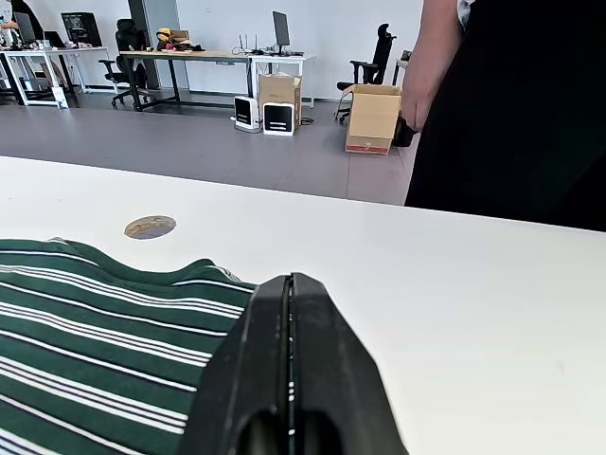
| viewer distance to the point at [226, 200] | 37.6 cm |
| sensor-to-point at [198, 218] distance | 34.4 cm |
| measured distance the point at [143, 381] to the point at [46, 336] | 8.8 cm |
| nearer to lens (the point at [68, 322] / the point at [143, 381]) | the point at [143, 381] |
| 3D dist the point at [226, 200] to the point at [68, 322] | 21.4 cm |
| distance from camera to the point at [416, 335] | 22.7 cm |
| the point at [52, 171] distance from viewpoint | 43.3 cm |
